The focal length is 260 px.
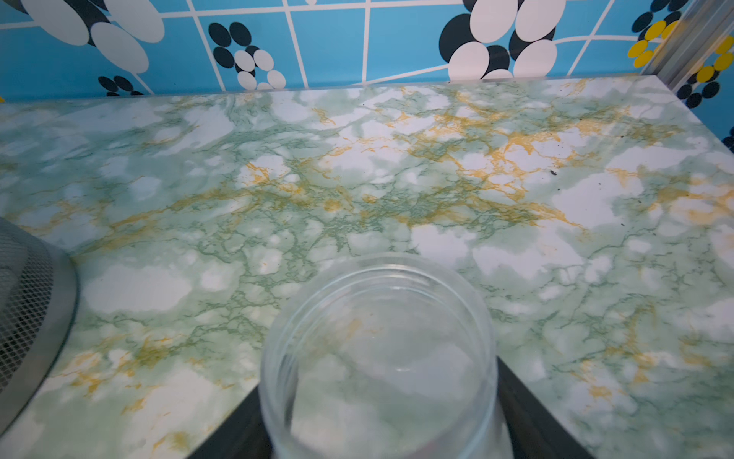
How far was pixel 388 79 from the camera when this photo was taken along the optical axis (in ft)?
1.207

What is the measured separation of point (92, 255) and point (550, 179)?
0.419 meters

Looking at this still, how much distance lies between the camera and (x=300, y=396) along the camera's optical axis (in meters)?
0.162

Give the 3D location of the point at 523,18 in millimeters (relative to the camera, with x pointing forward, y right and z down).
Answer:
(325, 180, -245)

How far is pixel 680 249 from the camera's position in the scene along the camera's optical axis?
21.4 centimetres

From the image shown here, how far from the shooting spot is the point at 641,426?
0.154 m

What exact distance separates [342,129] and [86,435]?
295mm

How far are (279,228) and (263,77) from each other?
24.3 centimetres

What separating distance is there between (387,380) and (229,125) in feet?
1.018

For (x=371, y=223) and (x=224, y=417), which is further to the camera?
(x=371, y=223)

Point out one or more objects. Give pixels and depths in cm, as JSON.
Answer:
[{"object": "held jar", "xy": [378, 357], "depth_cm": 17.3}]

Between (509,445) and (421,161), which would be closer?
(509,445)

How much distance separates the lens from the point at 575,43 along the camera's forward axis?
34.8cm

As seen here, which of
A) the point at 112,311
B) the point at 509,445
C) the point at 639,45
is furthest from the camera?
the point at 639,45

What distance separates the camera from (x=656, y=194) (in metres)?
0.244

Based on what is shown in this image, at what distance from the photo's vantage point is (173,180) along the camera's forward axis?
259 mm

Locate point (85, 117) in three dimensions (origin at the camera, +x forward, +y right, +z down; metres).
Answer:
(0.315, -0.365, -0.122)

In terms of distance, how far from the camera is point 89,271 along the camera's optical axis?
20.8 centimetres
